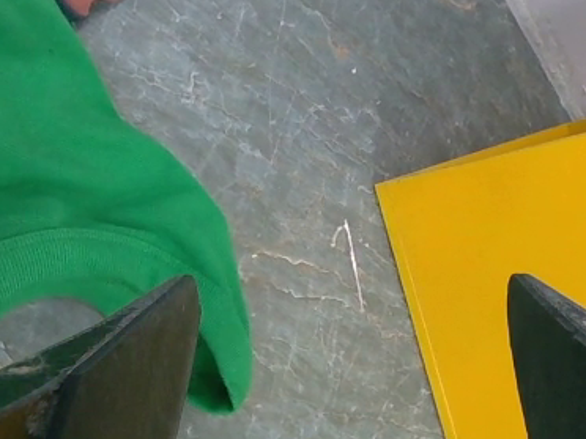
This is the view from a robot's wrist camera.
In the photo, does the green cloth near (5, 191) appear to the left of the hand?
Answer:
yes
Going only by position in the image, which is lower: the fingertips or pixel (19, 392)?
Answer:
pixel (19, 392)
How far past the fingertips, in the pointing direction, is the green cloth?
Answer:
~96 mm
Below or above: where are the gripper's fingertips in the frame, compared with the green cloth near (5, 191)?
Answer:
below
